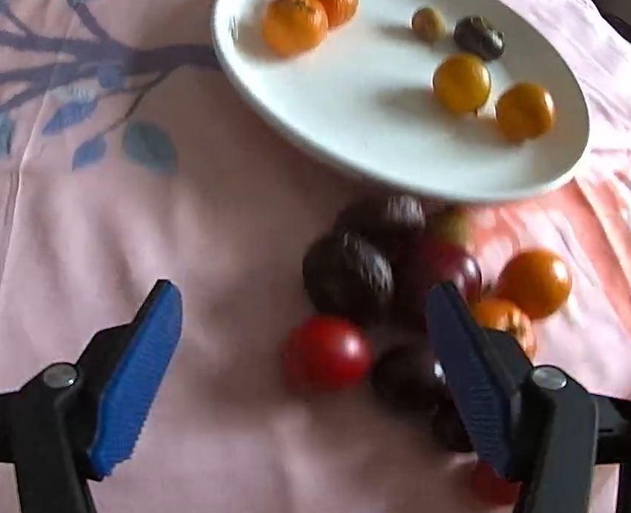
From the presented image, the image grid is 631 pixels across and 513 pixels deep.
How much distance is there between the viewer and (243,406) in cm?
16.8

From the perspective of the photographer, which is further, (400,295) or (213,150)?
(213,150)

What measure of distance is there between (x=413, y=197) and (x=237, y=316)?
89 millimetres

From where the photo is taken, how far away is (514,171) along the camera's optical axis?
0.247 m

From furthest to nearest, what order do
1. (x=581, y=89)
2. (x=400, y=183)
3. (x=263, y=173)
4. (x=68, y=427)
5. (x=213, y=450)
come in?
(x=581, y=89) > (x=263, y=173) > (x=400, y=183) > (x=213, y=450) > (x=68, y=427)

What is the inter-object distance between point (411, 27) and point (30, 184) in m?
0.281

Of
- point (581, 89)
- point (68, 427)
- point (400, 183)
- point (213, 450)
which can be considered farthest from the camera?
point (581, 89)

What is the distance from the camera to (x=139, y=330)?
95mm

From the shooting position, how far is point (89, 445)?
0.066 m

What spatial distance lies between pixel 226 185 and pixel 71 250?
0.262 feet

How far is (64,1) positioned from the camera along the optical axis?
0.876ft

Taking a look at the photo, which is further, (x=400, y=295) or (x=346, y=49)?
(x=346, y=49)

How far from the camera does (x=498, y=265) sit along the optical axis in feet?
0.737

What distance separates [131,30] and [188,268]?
179 millimetres

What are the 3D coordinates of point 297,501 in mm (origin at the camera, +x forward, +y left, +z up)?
(152, 6, -91)

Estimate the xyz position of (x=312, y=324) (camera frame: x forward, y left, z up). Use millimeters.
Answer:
(164, 1, -24)

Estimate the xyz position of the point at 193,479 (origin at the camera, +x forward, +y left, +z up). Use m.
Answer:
(0.149, 0.043, -0.083)

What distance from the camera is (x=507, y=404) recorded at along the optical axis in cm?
7.6

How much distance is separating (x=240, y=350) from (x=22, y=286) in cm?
9.7

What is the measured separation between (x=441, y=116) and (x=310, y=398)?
0.600ft

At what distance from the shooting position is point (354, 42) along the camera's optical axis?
0.930ft

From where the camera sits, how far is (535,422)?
0.073 metres

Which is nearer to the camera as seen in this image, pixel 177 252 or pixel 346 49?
pixel 177 252
